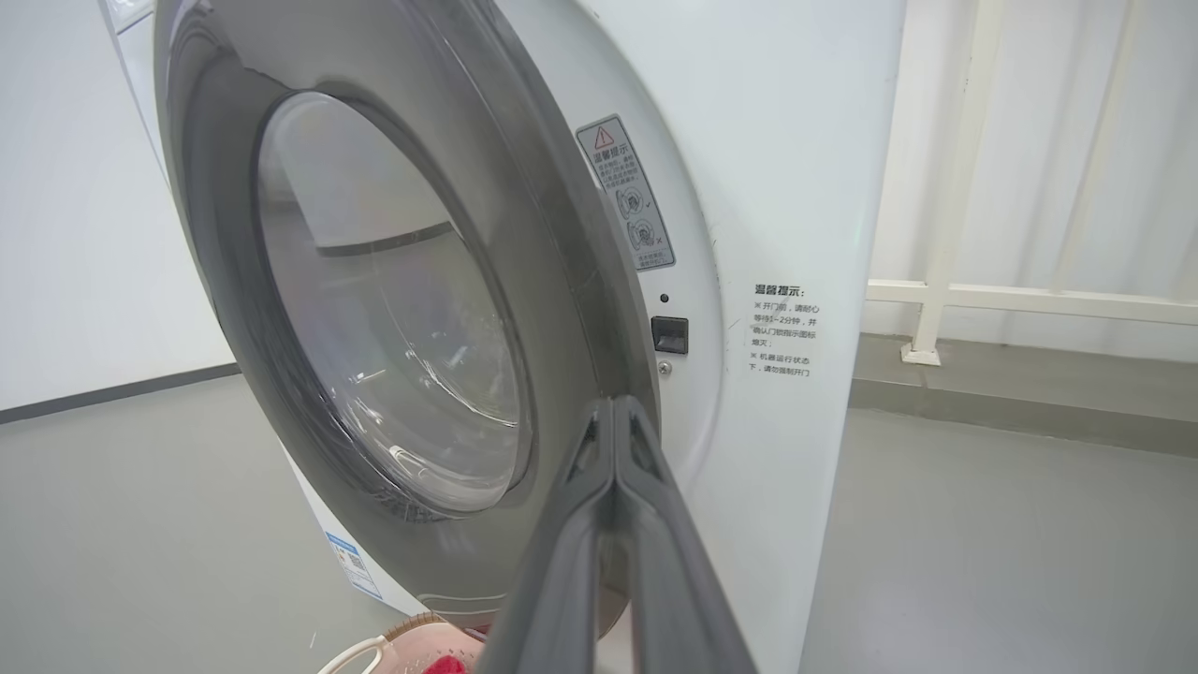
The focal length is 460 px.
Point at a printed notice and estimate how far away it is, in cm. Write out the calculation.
Location: (605, 141)
Edges: (596, 123), (661, 266)
Span in pixels = √((661 − 596)² + (266 − 123)²) = 157 px
Physical span ≈ 8.4 cm
Distance = focal length × physical span / span in pixels = 460 × 8.4 / 157 = 24.6 cm
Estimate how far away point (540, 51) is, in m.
0.239
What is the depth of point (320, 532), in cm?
85.6
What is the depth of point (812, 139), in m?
0.192
